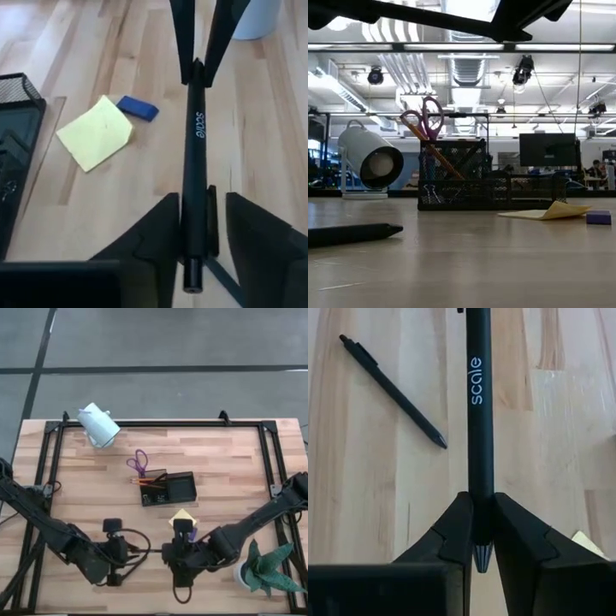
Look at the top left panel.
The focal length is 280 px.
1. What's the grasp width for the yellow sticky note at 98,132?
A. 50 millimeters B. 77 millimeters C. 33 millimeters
B
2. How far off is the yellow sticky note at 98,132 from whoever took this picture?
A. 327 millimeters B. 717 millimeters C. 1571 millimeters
A
